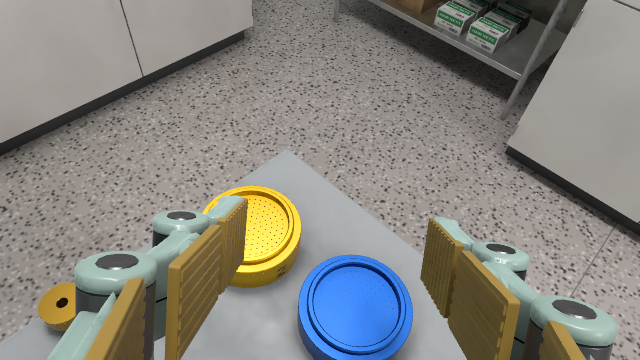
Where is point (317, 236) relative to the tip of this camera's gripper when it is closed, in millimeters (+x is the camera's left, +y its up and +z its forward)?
(9, -12, 153)

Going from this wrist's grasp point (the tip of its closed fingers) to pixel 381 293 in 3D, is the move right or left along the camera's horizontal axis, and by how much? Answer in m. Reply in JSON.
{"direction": "right", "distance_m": 0.034}

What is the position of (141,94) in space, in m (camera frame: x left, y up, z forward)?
(0.683, 0.327, 1.694)

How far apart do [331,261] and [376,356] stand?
0.07m

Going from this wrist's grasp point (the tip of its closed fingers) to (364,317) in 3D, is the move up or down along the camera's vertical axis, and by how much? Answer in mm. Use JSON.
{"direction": "down", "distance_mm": 56}

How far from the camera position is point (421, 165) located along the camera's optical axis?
155.8 centimetres

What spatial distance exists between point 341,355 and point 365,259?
2.73 inches

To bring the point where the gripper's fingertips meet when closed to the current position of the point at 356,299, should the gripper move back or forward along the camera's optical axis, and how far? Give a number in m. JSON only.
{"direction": "forward", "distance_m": 0.097}

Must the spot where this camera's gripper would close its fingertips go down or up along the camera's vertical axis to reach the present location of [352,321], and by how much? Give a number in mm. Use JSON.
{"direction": "down", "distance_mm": 58}

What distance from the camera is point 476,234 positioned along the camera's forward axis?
1388 millimetres

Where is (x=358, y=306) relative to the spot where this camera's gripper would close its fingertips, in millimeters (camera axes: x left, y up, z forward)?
(-18, -50, 94)

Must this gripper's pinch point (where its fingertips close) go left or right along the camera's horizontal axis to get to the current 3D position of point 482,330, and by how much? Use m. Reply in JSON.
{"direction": "right", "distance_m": 0.045}

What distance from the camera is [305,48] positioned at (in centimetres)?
195.3

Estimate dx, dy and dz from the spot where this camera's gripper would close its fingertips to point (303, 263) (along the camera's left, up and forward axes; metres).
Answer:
(0.019, -0.030, 0.137)

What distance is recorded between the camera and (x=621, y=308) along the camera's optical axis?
1.26 m

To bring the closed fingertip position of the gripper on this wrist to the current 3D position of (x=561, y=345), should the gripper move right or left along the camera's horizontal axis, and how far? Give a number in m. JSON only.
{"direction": "right", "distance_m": 0.050}

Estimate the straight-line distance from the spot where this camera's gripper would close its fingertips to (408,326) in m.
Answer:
0.12

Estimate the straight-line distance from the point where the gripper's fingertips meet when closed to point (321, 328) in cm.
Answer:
9.8

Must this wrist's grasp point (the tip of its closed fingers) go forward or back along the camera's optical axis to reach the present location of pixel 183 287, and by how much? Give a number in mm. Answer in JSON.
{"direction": "back", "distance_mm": 68}

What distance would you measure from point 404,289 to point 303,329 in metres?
0.07
